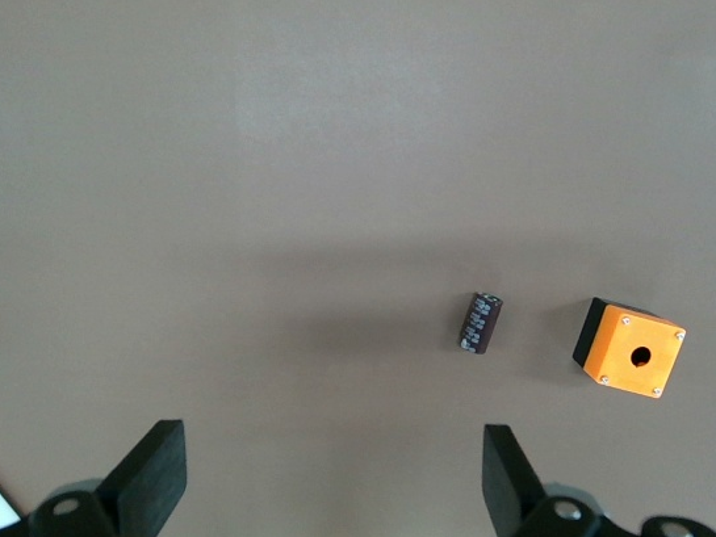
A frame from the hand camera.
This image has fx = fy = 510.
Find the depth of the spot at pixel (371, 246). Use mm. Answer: 547 mm.
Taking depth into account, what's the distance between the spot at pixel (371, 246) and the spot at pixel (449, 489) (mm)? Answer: 310 mm.
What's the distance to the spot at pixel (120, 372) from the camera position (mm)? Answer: 582 mm.
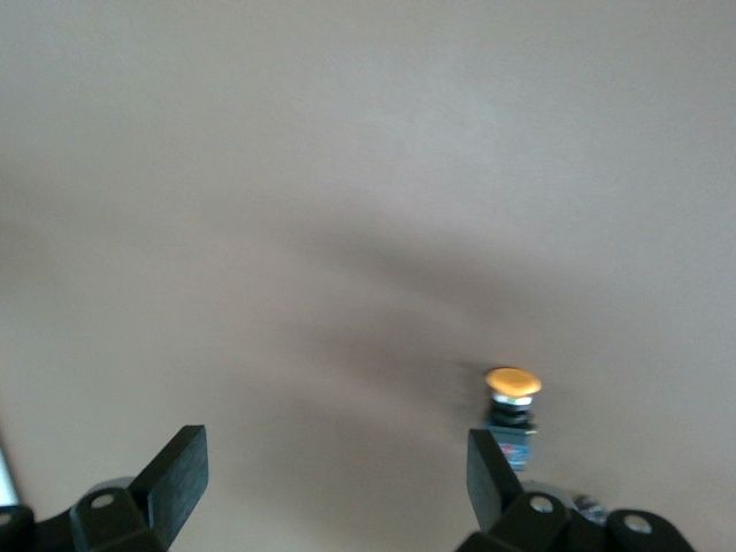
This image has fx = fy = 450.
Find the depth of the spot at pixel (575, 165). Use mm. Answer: 341 mm.
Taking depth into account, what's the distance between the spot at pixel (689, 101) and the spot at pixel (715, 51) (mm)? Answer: 35 mm.
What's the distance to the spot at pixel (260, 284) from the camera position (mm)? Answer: 402 mm.
